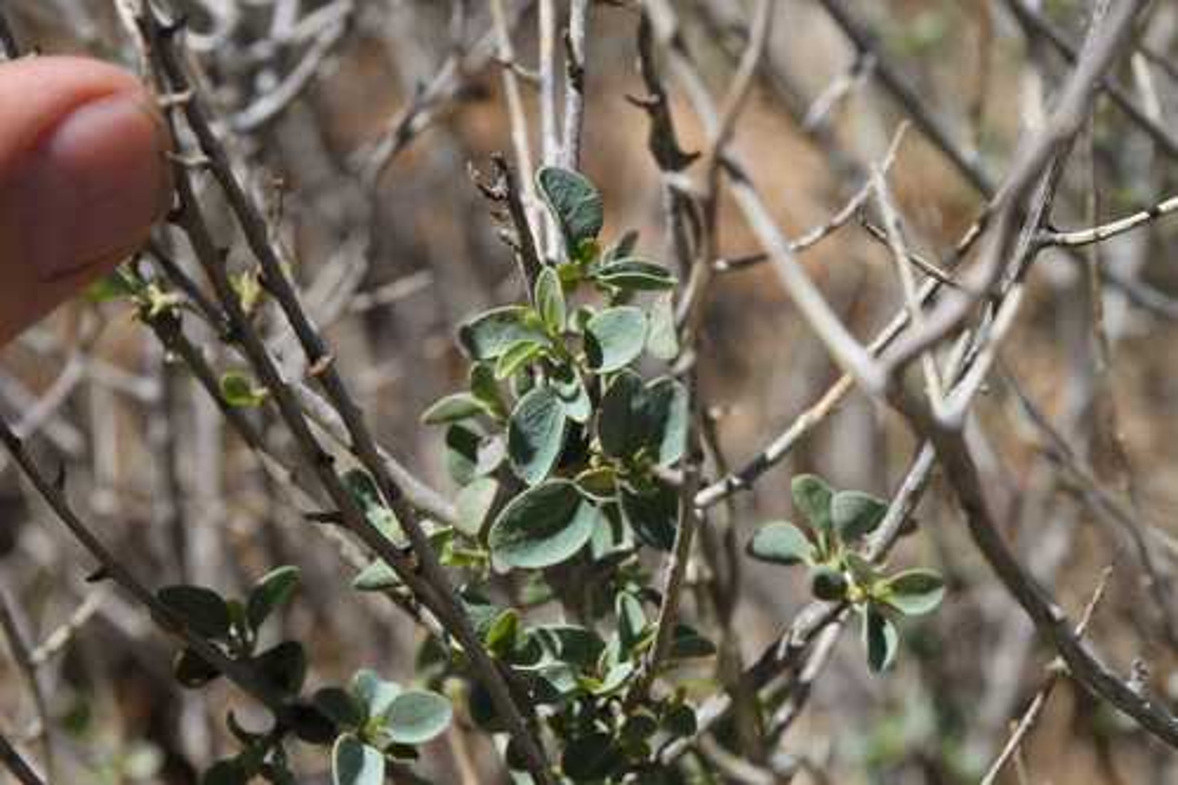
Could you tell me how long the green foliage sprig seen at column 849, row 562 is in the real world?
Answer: Around 2.0 centimetres.
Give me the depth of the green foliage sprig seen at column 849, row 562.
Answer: Around 25.1 centimetres.
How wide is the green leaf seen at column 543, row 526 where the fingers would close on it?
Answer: Around 0.8 centimetres.
